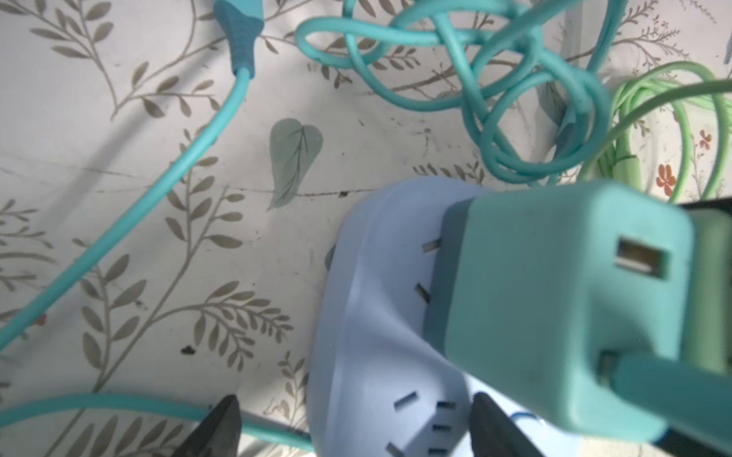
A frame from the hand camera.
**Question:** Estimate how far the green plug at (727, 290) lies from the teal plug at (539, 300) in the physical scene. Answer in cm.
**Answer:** 3.5 centimeters or so.

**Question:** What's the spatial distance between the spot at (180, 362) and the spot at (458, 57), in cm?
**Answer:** 12.1 centimeters

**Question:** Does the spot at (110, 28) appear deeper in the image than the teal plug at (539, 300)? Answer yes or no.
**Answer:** Yes

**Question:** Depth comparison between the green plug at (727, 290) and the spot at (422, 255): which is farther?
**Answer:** My answer is the spot at (422, 255).

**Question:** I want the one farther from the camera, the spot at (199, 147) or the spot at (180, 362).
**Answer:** The spot at (180, 362) is the more distant one.

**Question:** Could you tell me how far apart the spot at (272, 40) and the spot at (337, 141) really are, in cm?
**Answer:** Roughly 4.0 centimeters.

